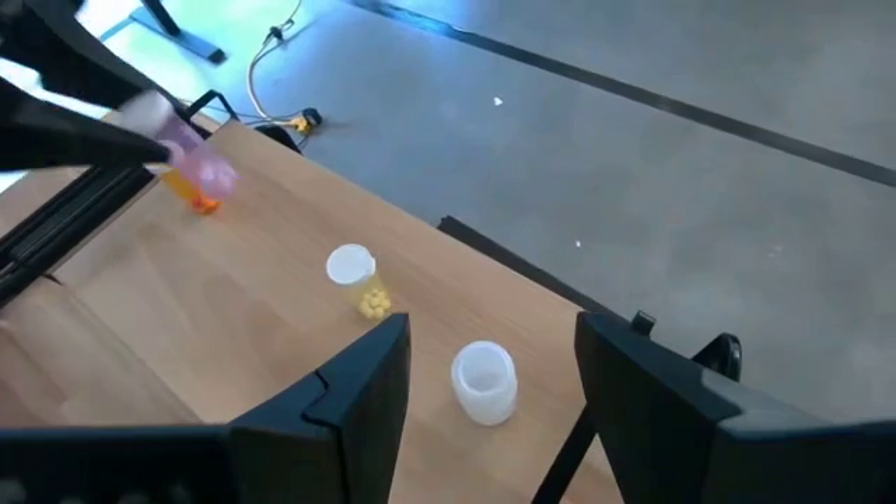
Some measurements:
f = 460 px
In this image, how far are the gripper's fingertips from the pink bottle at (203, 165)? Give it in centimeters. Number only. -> 23.2
